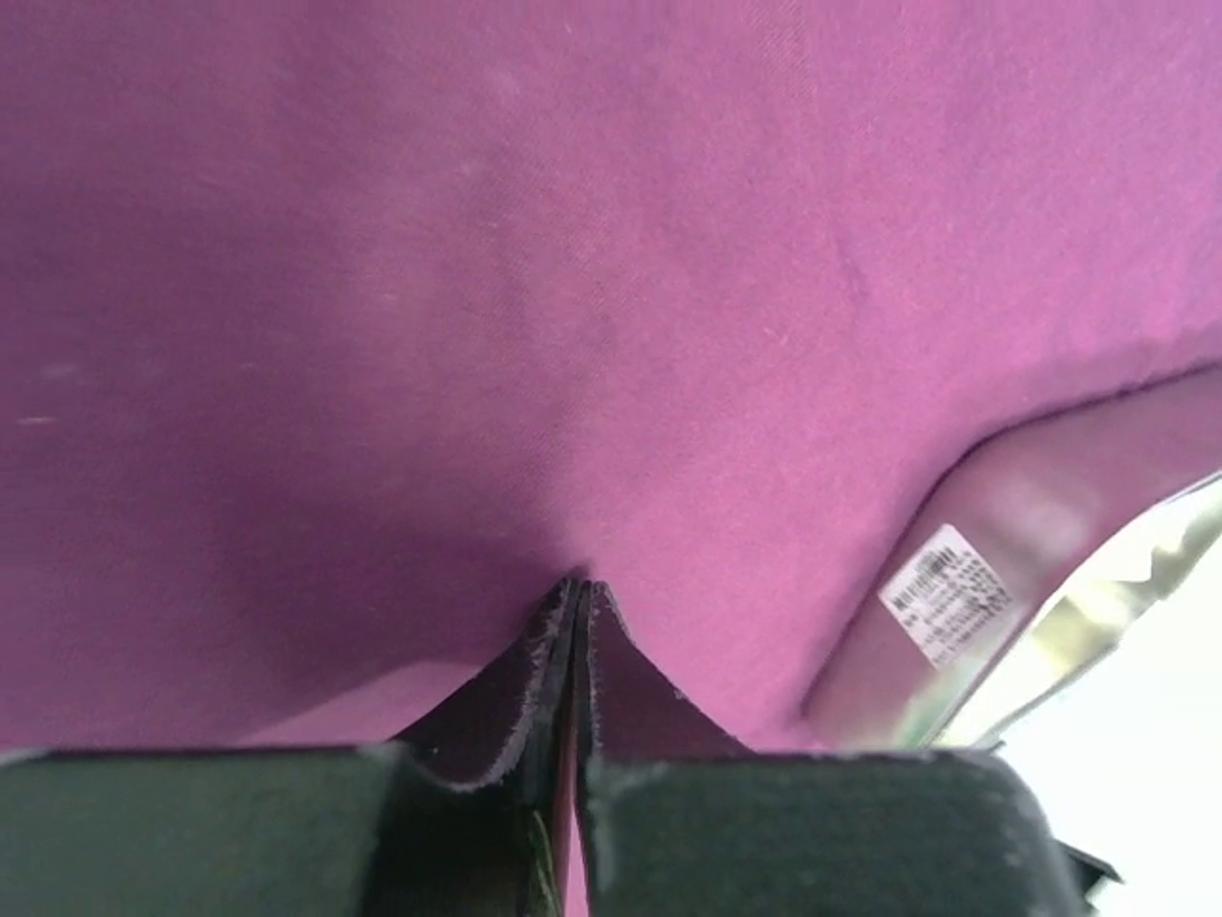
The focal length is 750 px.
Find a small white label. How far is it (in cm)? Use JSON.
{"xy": [944, 597], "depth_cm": 21.5}
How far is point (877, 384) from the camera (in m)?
0.164
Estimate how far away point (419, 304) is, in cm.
9.1
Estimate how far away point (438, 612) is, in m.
0.128
